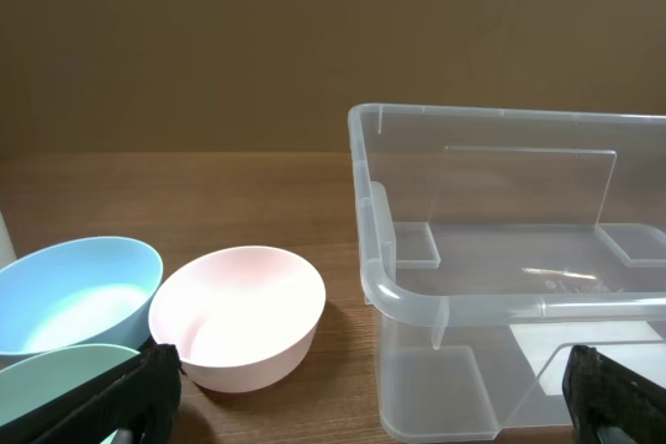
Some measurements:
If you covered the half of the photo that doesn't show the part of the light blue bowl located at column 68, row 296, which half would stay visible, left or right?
left
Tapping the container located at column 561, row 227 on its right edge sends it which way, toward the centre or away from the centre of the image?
toward the centre
